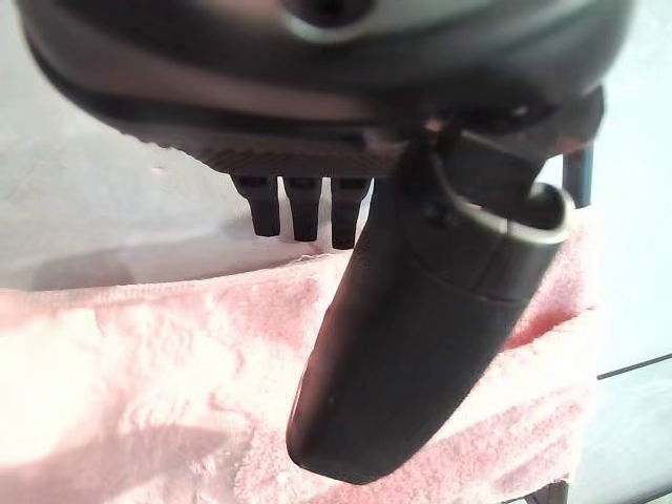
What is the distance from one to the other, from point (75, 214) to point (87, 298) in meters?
0.075

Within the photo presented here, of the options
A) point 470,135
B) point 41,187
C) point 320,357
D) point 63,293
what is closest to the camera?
point 470,135

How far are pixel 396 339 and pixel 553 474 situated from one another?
291 millimetres

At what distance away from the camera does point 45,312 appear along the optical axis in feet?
0.456

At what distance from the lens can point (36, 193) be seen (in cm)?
17.9

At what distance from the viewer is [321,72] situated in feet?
0.142

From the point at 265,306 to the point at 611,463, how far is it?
477 millimetres

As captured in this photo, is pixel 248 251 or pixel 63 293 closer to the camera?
pixel 63 293

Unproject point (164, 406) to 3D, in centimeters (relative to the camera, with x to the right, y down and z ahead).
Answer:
(-8.0, 6.7, 14.9)

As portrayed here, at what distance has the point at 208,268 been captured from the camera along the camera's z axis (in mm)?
206

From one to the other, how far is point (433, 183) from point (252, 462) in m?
0.149

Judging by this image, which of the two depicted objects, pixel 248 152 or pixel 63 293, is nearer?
pixel 248 152

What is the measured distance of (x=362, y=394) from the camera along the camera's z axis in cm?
6.1

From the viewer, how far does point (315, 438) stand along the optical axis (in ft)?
0.239

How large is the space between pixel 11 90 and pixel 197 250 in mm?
121

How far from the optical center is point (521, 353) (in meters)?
0.177

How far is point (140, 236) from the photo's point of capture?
0.641ft

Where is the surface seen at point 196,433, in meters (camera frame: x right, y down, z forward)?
(-0.064, 0.077, 0.145)

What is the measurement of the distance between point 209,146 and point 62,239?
0.189 m

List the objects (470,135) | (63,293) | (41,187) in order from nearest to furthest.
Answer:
(470,135) < (63,293) < (41,187)

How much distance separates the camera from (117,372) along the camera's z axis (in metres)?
0.150

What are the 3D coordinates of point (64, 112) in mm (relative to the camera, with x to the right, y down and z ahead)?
(-145, -80, 168)

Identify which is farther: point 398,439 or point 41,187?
point 41,187
